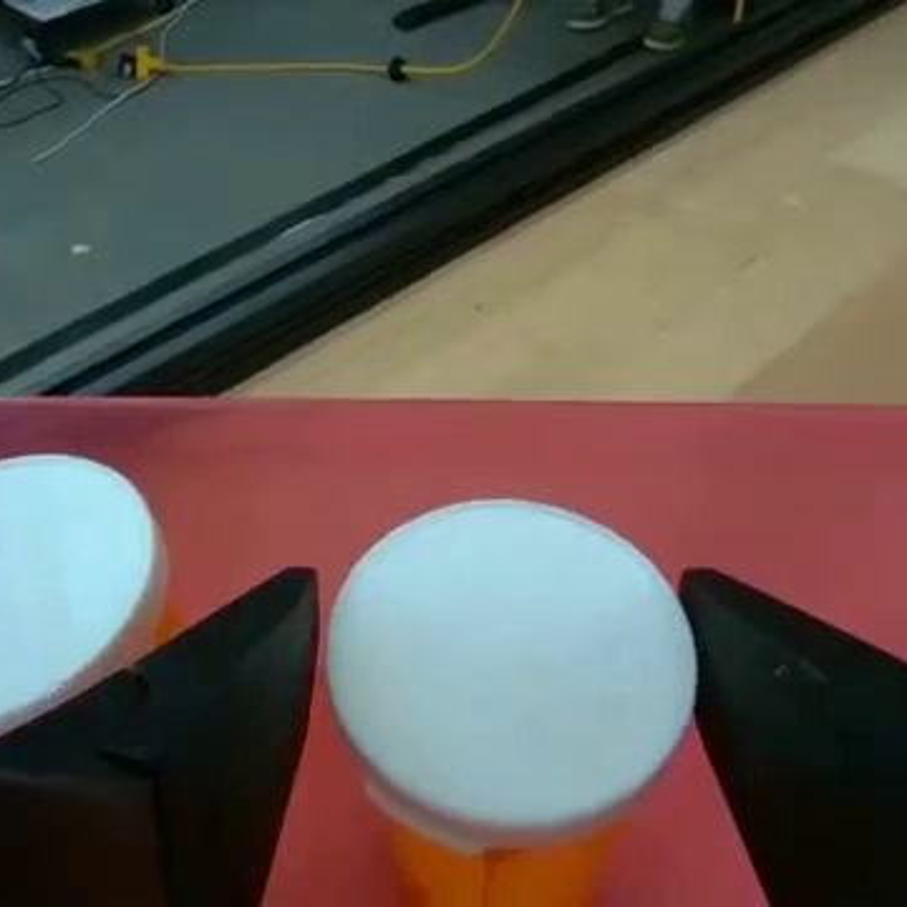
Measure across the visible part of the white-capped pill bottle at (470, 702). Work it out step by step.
Actual size ~ 4.1 cm
Endpoints: (331, 702), (694, 702)
Apparent size = 694 - 331 = 363 px
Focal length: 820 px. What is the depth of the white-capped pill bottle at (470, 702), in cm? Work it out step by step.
Depth = focal length * actual size / apparent size = 820 * 4.1 / 363 = 9.3 cm
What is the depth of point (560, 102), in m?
0.30
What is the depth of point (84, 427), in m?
0.14
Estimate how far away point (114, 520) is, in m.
0.12
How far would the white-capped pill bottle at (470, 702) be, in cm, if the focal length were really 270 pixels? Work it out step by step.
Depth = focal length * actual size / apparent size = 270 * 4.1 / 363 = 3.0 cm
